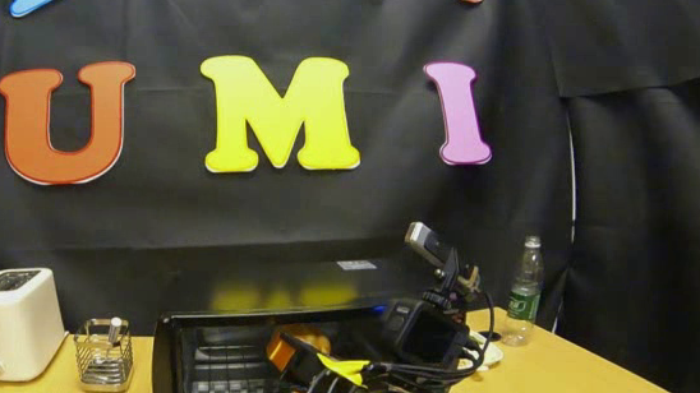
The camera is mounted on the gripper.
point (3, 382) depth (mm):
346
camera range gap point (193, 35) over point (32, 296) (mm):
349
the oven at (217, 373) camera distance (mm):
440
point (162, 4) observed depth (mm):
734
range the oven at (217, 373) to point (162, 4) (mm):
823
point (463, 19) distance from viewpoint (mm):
1022
